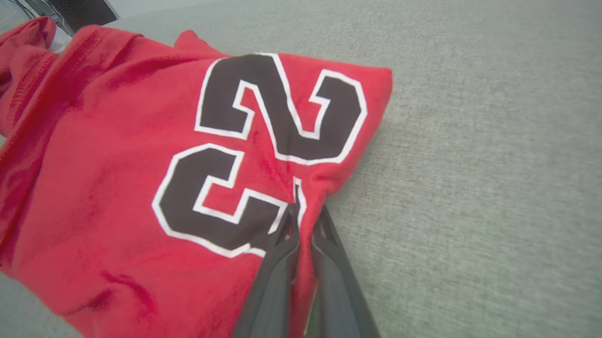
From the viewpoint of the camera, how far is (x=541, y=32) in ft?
0.467

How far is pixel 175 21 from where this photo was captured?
29.9cm

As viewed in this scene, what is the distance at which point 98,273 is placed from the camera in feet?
0.316

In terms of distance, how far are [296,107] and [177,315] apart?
9.0cm

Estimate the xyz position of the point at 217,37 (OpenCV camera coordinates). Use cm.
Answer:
(-8.2, -14.9, 22.8)

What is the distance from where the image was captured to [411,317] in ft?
0.267

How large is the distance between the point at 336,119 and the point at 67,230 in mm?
132

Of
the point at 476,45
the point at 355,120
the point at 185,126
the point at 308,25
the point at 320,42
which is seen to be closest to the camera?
the point at 355,120

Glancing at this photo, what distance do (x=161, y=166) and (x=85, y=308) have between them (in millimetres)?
67

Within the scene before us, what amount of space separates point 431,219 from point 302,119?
0.219 ft

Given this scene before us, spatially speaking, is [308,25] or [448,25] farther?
[308,25]

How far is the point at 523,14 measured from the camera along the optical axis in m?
0.158

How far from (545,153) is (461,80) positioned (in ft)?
0.190

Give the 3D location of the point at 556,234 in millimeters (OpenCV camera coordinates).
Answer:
(96, 18, 82)

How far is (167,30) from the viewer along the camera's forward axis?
0.921ft

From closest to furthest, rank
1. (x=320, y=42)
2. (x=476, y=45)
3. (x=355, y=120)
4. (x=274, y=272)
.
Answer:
(x=274, y=272), (x=355, y=120), (x=476, y=45), (x=320, y=42)

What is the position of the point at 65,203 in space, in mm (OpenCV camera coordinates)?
(-110, 8, 105)

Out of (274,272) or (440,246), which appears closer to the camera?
(274,272)

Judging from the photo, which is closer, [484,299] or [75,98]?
[484,299]

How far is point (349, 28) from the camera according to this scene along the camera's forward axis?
0.605ft

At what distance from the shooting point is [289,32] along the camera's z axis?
20.2cm

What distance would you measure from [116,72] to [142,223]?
9.1cm

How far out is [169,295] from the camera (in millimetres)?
86
